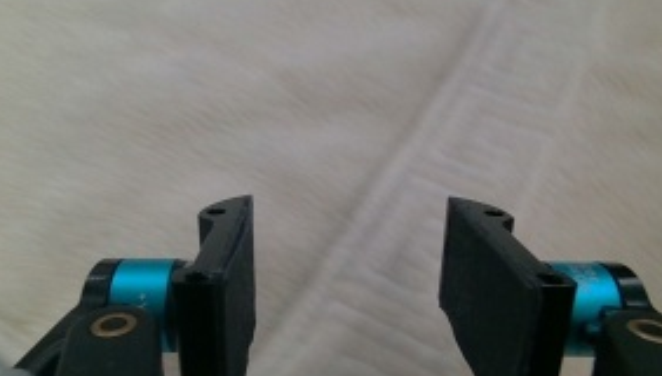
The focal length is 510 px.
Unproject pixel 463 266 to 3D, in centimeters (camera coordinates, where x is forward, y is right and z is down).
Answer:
(9.6, 2.5, 1.5)

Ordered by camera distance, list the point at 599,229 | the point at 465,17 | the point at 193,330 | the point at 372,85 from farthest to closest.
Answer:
the point at 465,17, the point at 372,85, the point at 599,229, the point at 193,330

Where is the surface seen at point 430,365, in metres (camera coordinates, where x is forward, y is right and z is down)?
(0.129, 0.025, 0.045)

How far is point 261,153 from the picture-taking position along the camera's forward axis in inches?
6.60

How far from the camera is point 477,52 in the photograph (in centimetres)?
20.4

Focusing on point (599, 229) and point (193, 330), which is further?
point (599, 229)

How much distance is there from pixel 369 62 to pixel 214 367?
148 millimetres

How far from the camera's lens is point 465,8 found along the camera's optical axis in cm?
22.1

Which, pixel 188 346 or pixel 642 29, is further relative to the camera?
pixel 642 29

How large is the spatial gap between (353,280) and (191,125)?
79 millimetres

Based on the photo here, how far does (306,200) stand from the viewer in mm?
157

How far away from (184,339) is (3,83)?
16.1 centimetres

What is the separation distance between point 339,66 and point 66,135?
3.94 inches

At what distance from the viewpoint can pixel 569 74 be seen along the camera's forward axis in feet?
0.651

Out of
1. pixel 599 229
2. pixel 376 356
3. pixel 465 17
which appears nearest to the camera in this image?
pixel 376 356

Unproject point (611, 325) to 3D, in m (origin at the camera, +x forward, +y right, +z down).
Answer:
(0.070, 0.038, 0.019)

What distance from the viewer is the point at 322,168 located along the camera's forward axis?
16.5cm

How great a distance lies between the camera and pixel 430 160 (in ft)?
0.556

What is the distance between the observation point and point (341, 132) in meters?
0.175

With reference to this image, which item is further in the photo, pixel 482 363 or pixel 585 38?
pixel 585 38

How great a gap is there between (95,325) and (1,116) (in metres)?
0.143

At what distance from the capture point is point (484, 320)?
86 mm

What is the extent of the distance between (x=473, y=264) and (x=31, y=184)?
0.137 meters
